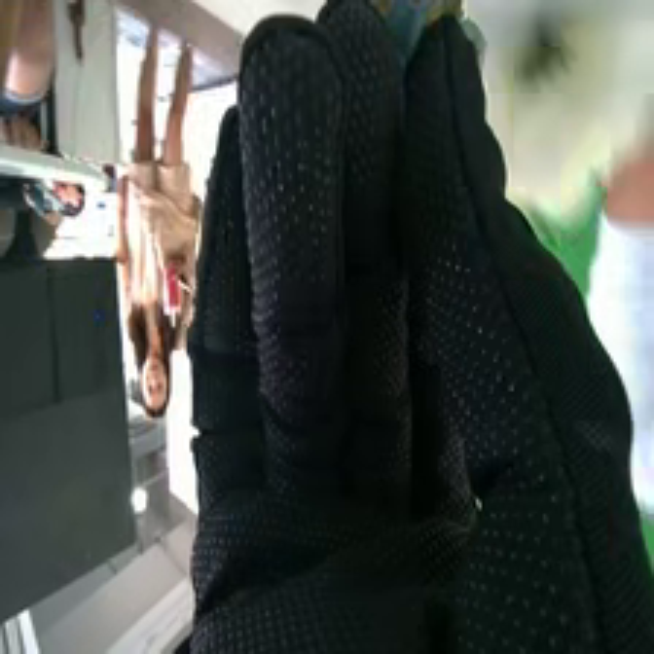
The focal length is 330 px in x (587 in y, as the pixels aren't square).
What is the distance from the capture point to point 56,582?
0.616 meters

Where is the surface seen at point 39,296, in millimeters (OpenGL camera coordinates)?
(-514, 28, -578)

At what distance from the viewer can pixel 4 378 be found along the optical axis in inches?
21.70

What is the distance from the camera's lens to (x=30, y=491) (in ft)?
1.912

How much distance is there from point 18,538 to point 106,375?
0.200 meters

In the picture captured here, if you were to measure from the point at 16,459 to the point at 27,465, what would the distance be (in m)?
0.017

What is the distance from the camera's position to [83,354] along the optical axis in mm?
628

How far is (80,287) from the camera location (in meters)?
0.620

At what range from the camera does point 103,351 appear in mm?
652

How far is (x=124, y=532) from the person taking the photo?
69.4cm

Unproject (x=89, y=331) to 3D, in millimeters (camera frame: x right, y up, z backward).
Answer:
(-467, -7, -633)

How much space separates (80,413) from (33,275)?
159mm

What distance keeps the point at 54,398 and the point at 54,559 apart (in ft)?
0.561

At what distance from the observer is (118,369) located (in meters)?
0.672

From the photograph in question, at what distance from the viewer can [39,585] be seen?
0.600 meters

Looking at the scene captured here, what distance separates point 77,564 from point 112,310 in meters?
0.286

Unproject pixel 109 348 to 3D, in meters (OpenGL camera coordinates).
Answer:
(-0.444, -0.027, -0.659)
